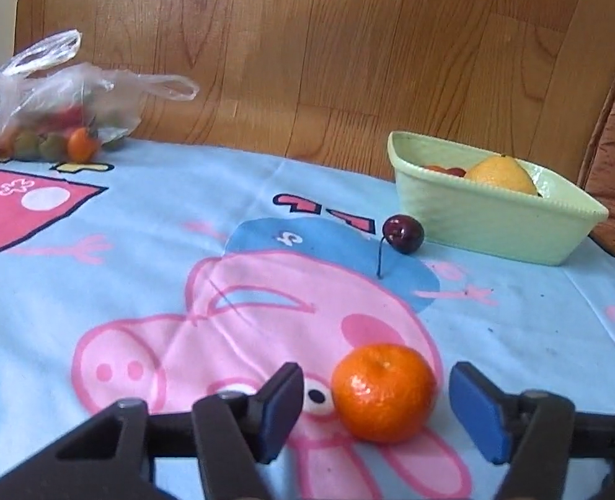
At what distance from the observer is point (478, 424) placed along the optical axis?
11.2 centimetres

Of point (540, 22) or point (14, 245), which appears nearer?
point (14, 245)

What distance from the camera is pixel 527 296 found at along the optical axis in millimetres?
263

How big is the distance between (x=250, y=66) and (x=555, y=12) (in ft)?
1.077

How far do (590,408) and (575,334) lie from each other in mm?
64

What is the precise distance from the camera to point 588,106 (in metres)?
0.431

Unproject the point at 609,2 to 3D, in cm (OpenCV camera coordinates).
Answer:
(30.1, -26.7, 35.6)

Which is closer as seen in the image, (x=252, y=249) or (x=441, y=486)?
(x=441, y=486)

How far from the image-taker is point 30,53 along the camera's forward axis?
0.376 meters

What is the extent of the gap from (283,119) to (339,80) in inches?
2.90

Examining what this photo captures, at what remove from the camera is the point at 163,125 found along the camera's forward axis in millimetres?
472

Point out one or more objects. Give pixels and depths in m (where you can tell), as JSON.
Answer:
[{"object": "cartoon-pig tablecloth", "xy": [62, 236], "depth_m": 0.253}, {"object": "mandarin", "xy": [383, 392], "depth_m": 0.147}, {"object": "cherry", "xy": [403, 233], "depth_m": 0.289}, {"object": "plastic bag", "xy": [25, 106], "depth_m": 0.346}, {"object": "yellow lemon", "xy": [501, 174]}, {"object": "pale green bowl", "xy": [490, 224], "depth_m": 0.297}]

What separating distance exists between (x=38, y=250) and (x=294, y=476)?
195mm

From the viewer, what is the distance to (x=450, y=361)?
0.201 metres

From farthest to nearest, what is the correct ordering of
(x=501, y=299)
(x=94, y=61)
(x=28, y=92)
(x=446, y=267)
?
(x=94, y=61) > (x=28, y=92) > (x=446, y=267) > (x=501, y=299)

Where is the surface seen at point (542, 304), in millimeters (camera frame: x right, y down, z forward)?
(144, 33, 257)

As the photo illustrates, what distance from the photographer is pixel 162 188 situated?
1.104 ft

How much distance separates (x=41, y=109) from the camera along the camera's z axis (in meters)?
0.351
